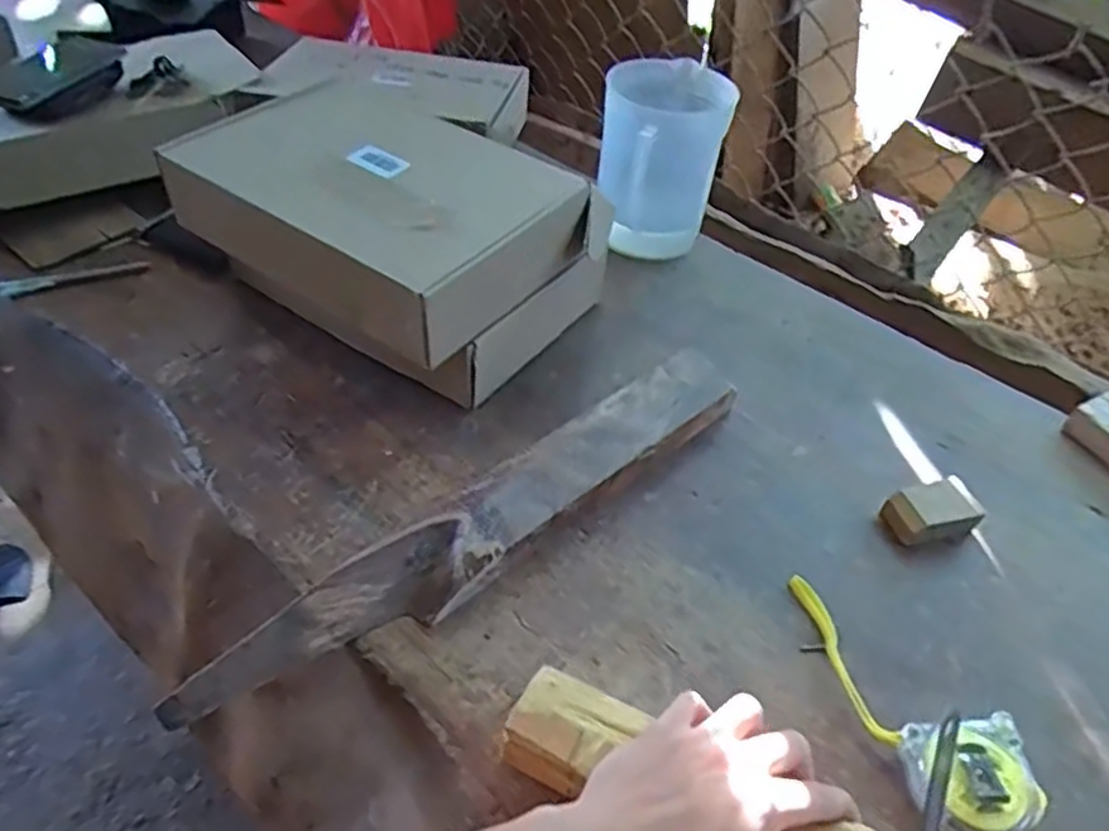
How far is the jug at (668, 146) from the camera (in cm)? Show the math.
Opposite edges: (674, 58), (658, 260)
Real span ≈ 21.2 cm
Span in the image = sqrt((674 - 658)^2 + (260 - 58)^2) = 203 px
Focal length ≈ 770 px
Depth = focal length * real span / span in the image = 770 * 21.2 / 203 = 80.4 cm
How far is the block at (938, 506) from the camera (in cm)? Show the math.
Opposite edges: (884, 525), (977, 500)
Real span ≈ 7.4 cm
Span in the image = sqrt((977 - 884)^2 + (525 - 500)^2) = 96 px
Depth = focal length * real span / span in the image = 770 * 7.4 / 96 = 59.4 cm
